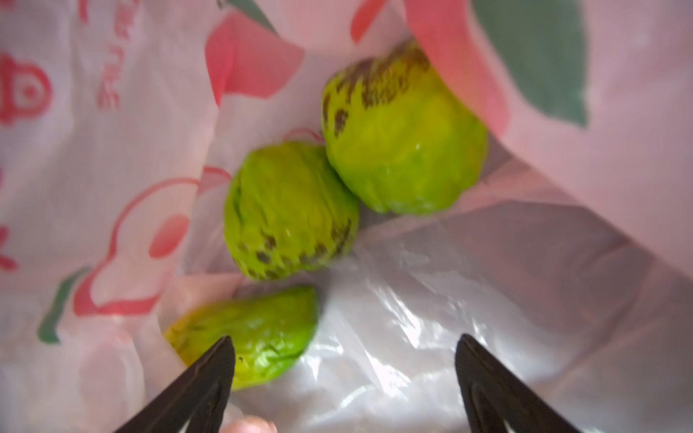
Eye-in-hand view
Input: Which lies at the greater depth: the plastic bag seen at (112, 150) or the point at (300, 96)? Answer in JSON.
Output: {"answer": "plastic bag seen at (112, 150)"}
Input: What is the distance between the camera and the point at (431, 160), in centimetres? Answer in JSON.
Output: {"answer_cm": 9.5}
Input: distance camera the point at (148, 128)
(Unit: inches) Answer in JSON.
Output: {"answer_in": 9.4}
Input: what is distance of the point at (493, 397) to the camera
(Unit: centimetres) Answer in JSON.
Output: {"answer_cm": 7.2}
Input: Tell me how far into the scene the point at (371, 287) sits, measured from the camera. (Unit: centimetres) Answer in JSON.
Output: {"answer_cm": 15.5}
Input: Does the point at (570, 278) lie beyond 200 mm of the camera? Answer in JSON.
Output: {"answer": false}
